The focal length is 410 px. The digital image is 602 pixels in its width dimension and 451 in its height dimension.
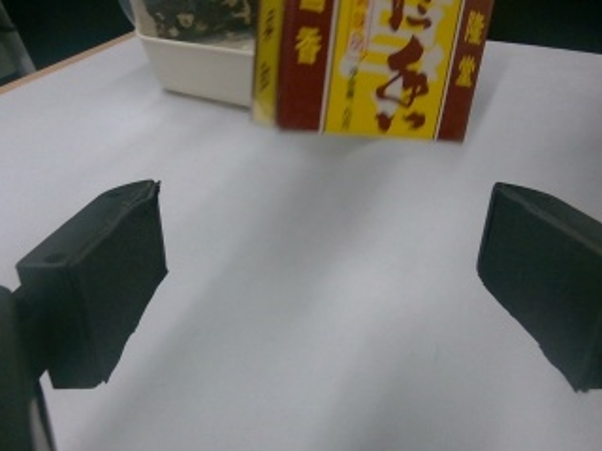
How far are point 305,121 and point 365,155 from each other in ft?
0.511

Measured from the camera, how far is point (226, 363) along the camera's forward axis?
16.5 centimetres

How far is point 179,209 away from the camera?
240mm

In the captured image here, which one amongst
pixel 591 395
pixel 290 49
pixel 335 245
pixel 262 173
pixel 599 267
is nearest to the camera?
pixel 599 267

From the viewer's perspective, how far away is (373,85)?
0.408 ft

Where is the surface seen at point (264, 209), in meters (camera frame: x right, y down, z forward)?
(-0.021, -0.009, 0.236)

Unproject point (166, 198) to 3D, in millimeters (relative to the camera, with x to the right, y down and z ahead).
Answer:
(-82, -17, 248)

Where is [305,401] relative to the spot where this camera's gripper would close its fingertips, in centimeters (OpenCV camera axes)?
(-0.1, 7.0, 4.5)

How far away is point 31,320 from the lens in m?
0.069

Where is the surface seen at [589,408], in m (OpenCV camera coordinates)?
(0.104, 0.066, 0.147)

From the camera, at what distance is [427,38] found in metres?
0.123

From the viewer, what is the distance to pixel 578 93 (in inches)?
12.71

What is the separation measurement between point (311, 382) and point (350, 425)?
22 millimetres

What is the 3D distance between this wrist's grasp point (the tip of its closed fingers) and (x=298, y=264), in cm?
9.9

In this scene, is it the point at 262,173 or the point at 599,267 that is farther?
the point at 262,173

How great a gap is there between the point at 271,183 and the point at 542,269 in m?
0.187

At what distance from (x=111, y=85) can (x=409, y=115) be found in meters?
0.339

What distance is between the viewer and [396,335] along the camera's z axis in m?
0.172

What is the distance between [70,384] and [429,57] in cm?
12.5

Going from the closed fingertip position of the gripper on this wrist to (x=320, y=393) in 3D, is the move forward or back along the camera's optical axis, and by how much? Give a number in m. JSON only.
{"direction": "forward", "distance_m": 0.047}

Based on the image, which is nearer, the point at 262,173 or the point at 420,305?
the point at 420,305

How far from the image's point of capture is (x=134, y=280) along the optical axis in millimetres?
86

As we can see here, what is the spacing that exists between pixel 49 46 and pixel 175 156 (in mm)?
2197

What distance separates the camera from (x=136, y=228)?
0.284 feet

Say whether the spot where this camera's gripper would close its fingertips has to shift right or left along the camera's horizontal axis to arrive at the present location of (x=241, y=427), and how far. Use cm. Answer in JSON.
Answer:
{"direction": "left", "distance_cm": 2.5}

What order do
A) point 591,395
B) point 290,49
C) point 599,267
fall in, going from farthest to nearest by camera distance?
point 591,395, point 290,49, point 599,267

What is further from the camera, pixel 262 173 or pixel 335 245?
pixel 262 173
